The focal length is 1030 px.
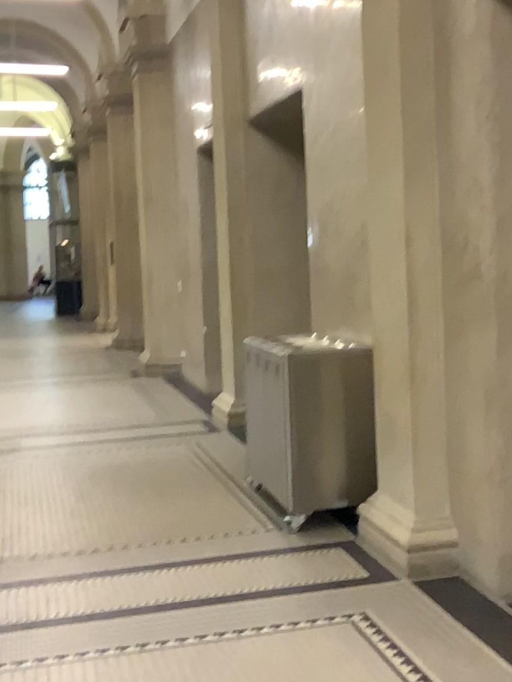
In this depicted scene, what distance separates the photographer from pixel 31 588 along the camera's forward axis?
4.85 meters

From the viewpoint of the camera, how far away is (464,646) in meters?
4.10

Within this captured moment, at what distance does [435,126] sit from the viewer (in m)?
4.79

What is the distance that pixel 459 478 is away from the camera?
4698mm

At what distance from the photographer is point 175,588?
4855 millimetres

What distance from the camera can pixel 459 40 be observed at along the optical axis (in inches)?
176

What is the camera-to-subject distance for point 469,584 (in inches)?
186

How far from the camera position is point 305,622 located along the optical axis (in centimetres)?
443

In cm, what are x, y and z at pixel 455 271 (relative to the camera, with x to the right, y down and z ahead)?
(90, -32, 461)

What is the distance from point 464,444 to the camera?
4.63m
